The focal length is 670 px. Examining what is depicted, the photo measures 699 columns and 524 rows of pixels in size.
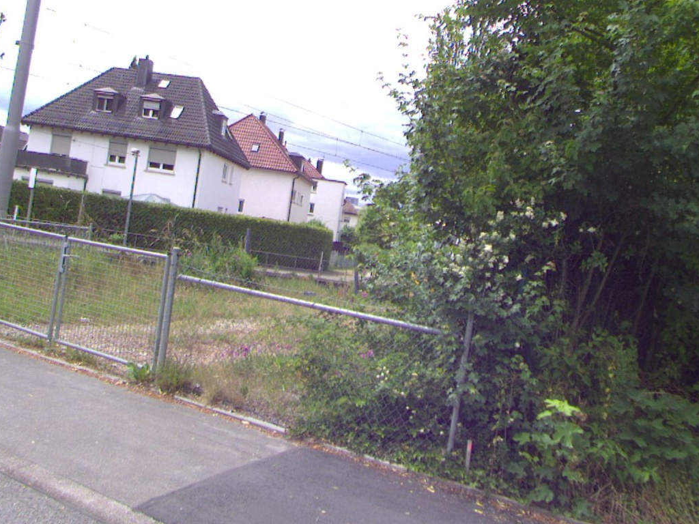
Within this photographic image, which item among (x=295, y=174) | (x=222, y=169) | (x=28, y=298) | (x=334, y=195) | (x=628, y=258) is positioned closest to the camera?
(x=628, y=258)

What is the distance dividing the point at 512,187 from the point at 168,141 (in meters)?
37.6

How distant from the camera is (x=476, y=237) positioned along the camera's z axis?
513 centimetres

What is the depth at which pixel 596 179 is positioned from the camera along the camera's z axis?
4.50 m

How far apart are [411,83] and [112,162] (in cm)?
3969

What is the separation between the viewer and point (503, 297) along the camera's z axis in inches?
176

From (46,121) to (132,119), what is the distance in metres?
5.12

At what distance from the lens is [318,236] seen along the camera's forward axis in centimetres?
3551

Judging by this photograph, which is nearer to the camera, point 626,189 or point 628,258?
point 626,189

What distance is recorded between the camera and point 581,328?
16.0 ft

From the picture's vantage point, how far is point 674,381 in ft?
17.0

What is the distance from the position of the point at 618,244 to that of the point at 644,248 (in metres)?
0.19

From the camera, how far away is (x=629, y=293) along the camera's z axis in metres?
5.54

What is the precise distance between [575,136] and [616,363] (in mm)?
1540

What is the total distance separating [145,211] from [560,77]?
27.6m

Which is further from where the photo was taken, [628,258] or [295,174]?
[295,174]

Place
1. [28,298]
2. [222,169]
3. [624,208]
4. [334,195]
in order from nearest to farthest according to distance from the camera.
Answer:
[624,208]
[28,298]
[222,169]
[334,195]

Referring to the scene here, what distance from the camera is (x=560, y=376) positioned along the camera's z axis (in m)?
4.39

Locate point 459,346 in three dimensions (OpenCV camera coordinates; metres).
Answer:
(0.71, 0.53, 4.40)

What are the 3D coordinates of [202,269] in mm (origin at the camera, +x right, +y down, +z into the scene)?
(-3041, 145, 13815)

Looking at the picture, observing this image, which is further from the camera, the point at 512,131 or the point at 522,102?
the point at 522,102

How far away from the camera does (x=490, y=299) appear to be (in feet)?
14.8

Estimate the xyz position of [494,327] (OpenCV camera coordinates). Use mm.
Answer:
(936, 402, 4415)
